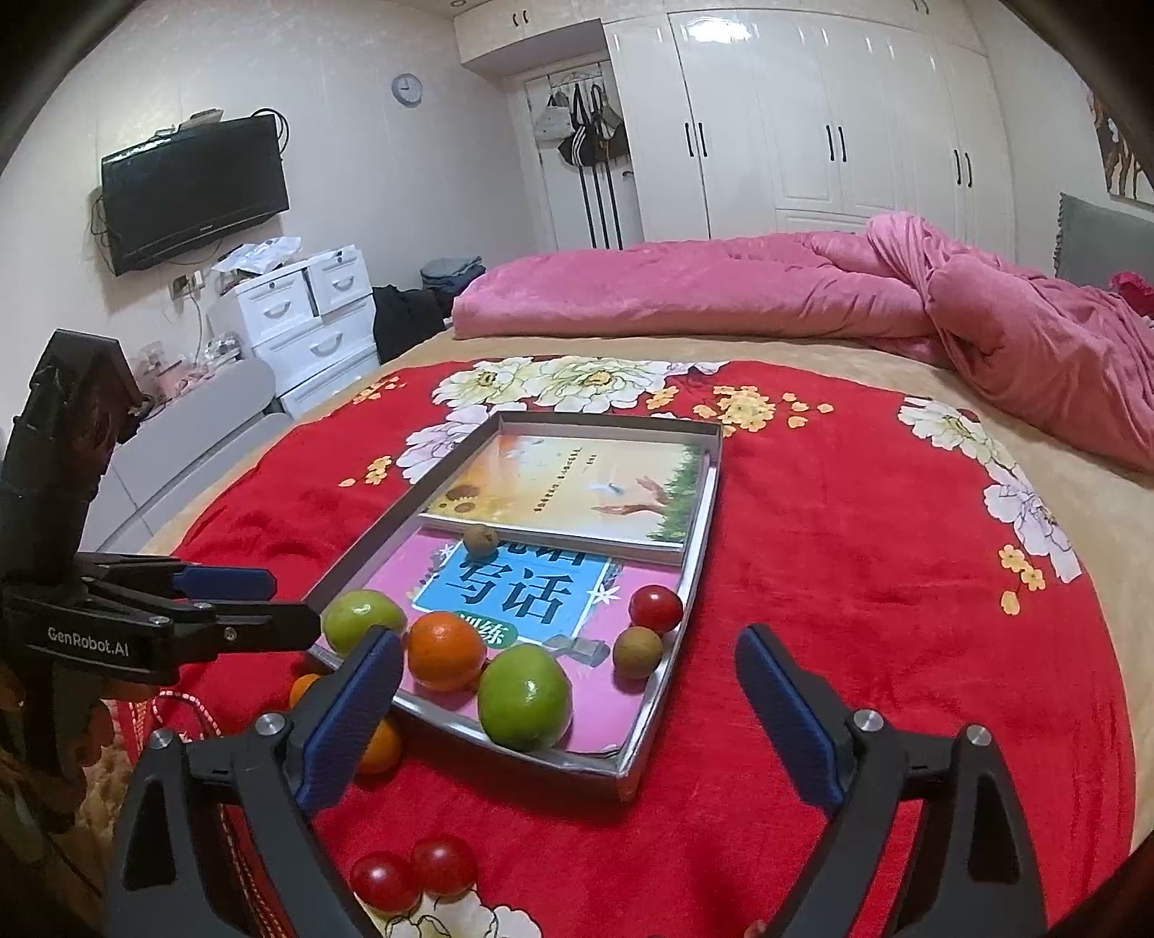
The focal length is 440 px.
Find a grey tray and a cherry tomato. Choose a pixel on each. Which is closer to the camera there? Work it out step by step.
Grey tray: at (647, 726), depth ≈ 16.1 cm
Cherry tomato: at (655, 608), depth ≈ 22.2 cm
Comparison: 16.1 < 22.2
Closer to the camera: grey tray
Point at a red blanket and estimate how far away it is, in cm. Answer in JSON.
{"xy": [866, 614], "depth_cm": 20.9}
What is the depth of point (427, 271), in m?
2.10
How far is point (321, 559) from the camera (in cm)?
35.1
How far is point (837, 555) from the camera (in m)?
0.25
